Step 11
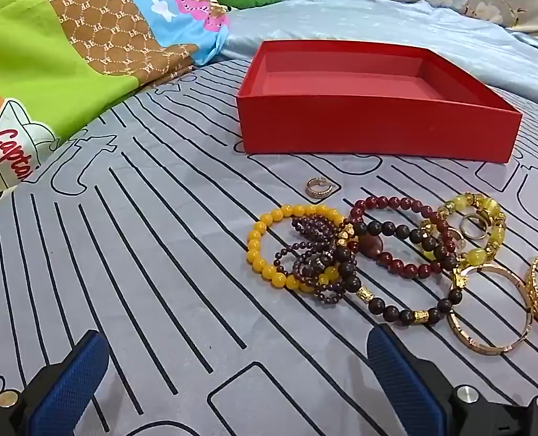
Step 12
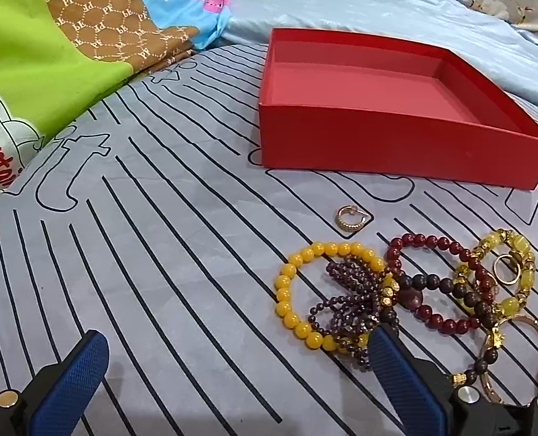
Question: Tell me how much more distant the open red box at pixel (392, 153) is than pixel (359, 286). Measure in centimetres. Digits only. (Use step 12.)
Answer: 5.2

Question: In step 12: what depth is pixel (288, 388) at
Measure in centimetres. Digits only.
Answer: 12.2

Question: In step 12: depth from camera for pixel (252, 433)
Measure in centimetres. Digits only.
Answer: 10.8

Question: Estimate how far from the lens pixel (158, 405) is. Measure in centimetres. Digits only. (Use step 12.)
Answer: 11.4

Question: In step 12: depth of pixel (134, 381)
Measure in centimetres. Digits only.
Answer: 12.1

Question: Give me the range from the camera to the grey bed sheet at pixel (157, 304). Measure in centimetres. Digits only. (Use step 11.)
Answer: 15.3

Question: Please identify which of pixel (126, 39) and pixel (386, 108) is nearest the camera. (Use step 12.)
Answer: pixel (386, 108)

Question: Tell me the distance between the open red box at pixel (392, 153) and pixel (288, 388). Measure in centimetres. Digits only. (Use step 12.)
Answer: 15.8

